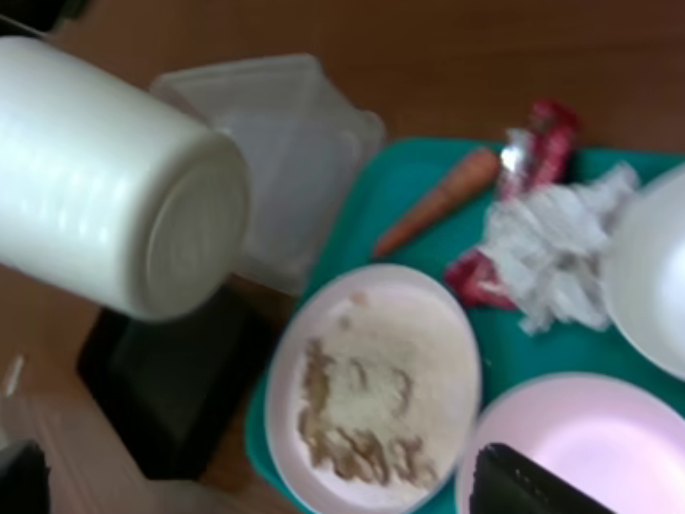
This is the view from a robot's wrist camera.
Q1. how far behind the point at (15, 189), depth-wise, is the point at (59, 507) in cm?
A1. 50.3 cm

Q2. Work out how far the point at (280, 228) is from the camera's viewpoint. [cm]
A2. 49.1 cm

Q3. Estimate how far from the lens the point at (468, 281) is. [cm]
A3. 40.7 cm

